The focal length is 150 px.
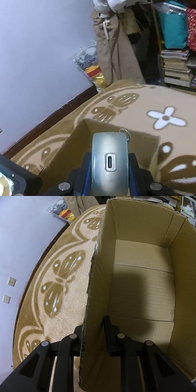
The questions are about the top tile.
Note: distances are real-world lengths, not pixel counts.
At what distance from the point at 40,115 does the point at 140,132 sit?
1.159m

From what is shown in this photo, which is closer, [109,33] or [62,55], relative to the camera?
[109,33]

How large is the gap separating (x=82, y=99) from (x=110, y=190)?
1356mm

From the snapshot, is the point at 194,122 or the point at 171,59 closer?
the point at 194,122

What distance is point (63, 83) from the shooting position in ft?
4.243

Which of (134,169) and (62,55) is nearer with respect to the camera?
(134,169)

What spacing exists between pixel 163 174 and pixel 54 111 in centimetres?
117.7

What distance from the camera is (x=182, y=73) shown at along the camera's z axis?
0.977 meters

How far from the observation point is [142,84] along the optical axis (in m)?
1.171

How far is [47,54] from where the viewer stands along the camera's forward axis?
115.2 cm

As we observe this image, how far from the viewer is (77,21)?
1.207 metres

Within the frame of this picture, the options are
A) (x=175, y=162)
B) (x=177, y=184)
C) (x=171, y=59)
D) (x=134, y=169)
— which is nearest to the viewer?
(x=134, y=169)

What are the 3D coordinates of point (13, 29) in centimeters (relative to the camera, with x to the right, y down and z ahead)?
(-62.6, -52.5, 94.1)

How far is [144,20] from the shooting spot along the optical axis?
1.069 metres

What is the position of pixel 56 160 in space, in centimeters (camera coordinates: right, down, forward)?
(-7.1, 10.2, 23.4)

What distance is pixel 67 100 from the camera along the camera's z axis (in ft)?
4.468

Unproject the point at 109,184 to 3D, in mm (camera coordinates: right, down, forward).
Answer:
(7, 58, 92)

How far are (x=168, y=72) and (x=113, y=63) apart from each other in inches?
16.71

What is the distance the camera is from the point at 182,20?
73.1 centimetres

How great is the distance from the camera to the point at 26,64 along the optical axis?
1.072 meters

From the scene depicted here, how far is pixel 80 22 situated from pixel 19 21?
20.46 inches

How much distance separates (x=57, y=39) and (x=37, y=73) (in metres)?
0.316

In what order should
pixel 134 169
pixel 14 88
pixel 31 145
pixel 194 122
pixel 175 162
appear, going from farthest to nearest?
pixel 14 88, pixel 31 145, pixel 194 122, pixel 175 162, pixel 134 169
